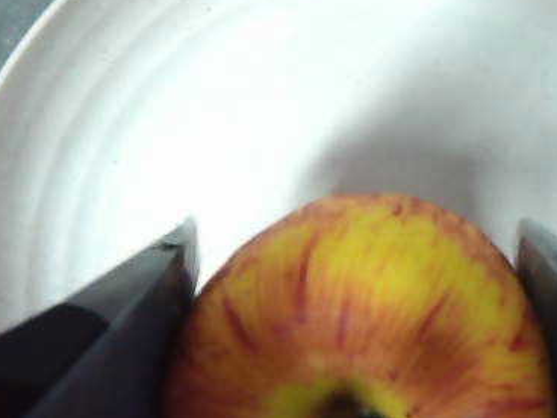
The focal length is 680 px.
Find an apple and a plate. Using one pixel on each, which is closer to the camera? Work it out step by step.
Apple: pixel (362, 341), depth ≈ 9.2 cm
Plate: pixel (362, 21), depth ≈ 15.5 cm
Comparison: 9.2 < 15.5
Closer to the camera: apple
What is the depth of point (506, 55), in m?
0.15
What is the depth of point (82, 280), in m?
0.17
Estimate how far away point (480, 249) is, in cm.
10.5
